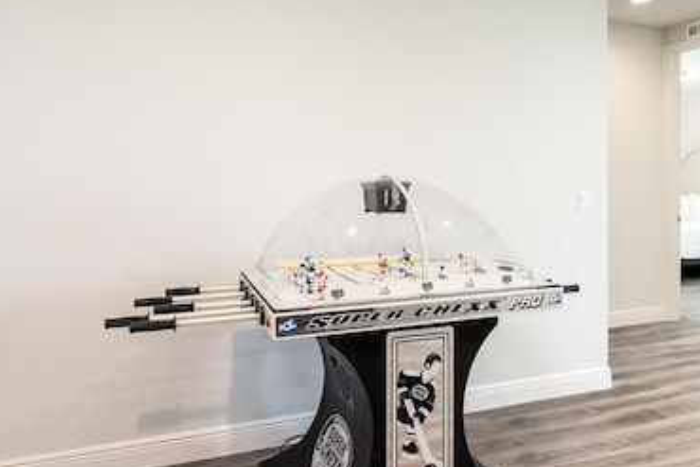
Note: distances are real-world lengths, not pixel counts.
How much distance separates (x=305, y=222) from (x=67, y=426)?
126cm

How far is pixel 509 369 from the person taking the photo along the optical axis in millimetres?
3140

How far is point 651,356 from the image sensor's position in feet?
12.7

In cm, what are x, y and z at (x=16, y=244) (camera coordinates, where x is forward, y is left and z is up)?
(246, 127, -4)

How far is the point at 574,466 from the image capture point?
2.45 m

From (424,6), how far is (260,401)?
79.9 inches

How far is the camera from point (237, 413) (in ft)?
9.02

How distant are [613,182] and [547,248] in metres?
1.82

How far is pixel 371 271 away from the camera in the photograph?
2280 mm

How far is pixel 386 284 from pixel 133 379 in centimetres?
126

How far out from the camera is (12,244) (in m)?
2.45

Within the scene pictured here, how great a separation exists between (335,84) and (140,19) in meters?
0.85

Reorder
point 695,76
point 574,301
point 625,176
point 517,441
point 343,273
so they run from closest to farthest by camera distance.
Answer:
point 343,273
point 517,441
point 574,301
point 625,176
point 695,76

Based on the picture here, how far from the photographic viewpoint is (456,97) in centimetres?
295

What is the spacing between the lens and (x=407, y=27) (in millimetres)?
2852

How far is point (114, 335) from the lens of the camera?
8.47 feet

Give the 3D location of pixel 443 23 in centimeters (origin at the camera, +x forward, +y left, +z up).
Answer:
(290, -48, 106)

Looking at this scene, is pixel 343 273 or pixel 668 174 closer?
pixel 343 273

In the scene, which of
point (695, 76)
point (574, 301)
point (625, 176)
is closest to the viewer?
point (574, 301)

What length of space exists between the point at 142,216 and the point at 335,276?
36.7 inches

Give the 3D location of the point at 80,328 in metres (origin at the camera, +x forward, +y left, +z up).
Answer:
(2.54, 1.06, -0.37)

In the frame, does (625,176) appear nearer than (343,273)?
No

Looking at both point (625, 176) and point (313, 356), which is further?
point (625, 176)
